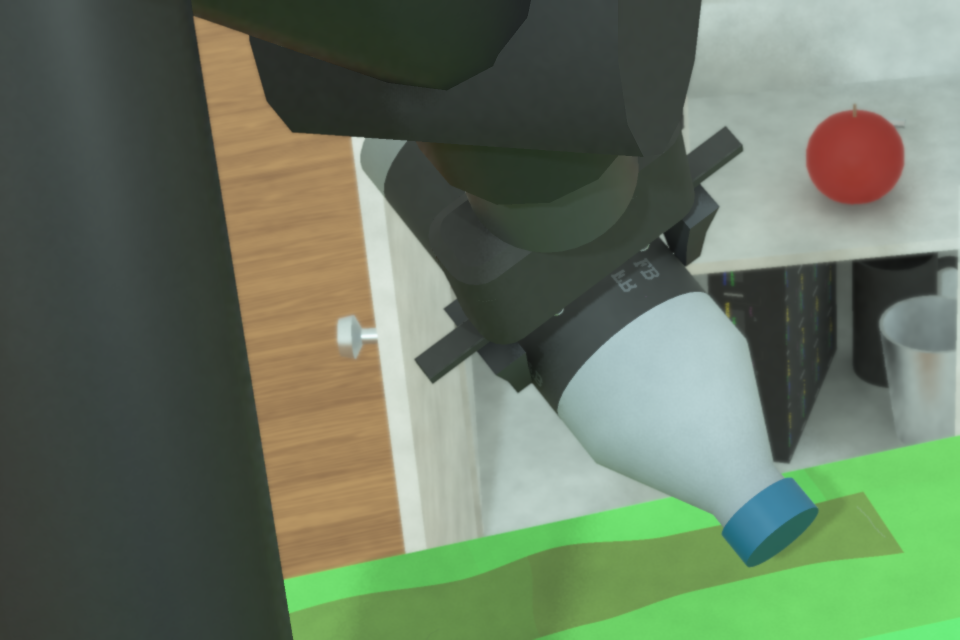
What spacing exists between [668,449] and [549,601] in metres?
0.106

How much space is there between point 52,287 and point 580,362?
0.388 meters

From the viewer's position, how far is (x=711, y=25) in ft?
6.388

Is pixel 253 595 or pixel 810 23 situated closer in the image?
pixel 253 595

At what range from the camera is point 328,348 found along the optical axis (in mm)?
2631

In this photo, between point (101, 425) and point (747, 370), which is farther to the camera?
point (747, 370)

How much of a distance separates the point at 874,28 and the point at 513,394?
43.9cm

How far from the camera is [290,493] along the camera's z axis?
2397mm

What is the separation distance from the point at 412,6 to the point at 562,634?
38.4 centimetres

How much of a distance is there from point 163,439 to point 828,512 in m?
0.493

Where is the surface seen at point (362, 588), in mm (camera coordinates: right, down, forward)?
(-43, 98, 863)

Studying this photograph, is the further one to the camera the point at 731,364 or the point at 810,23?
the point at 810,23

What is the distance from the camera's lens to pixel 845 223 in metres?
1.778

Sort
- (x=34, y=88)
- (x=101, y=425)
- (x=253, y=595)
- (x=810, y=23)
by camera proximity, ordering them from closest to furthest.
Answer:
1. (x=34, y=88)
2. (x=101, y=425)
3. (x=253, y=595)
4. (x=810, y=23)

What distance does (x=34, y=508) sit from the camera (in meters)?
0.423

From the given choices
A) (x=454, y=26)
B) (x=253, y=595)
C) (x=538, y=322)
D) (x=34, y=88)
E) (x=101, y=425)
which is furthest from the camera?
(x=538, y=322)

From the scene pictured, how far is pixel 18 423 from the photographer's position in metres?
0.414

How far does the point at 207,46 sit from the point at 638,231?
269.6 cm

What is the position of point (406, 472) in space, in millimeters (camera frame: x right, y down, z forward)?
(-47, 97, 1495)

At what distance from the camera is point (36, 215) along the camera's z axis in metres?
0.393

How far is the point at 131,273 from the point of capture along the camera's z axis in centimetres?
40.6

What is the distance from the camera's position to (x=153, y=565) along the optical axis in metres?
0.433

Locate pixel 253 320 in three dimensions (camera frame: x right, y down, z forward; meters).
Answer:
(-0.259, 0.001, 2.698)
